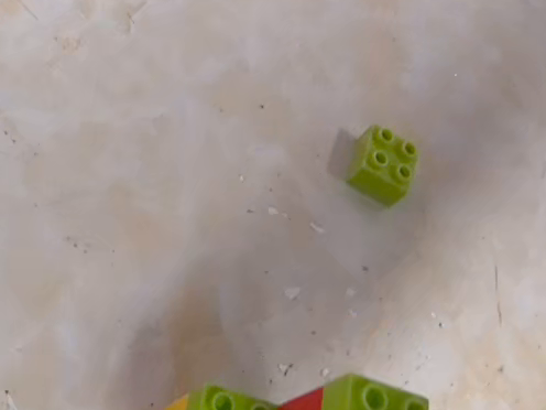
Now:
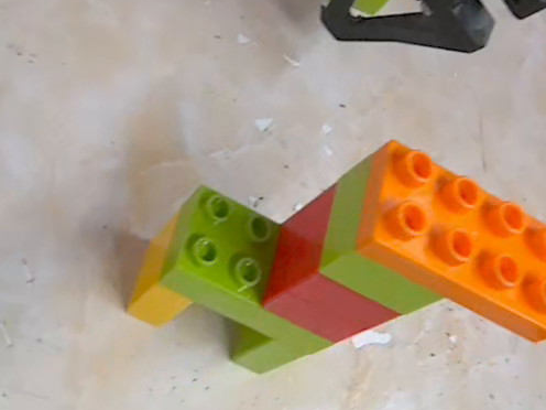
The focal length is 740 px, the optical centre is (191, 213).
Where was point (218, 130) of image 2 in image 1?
[251, 303]
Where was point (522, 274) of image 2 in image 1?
moved
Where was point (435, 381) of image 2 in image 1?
out of view
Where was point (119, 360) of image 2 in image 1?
out of view
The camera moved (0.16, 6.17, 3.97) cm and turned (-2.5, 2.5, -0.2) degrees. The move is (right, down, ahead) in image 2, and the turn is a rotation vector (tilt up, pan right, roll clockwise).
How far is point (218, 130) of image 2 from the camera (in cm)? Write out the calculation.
In image 1: (251, 303)
Lens distortion: small, but non-square pixels can throw off triangulation
Estimated depth ≈ 34.0 cm
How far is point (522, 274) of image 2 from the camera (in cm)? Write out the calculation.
In image 1: it moved, so can't triangulate
Estimated depth ≈ 20.3 cm
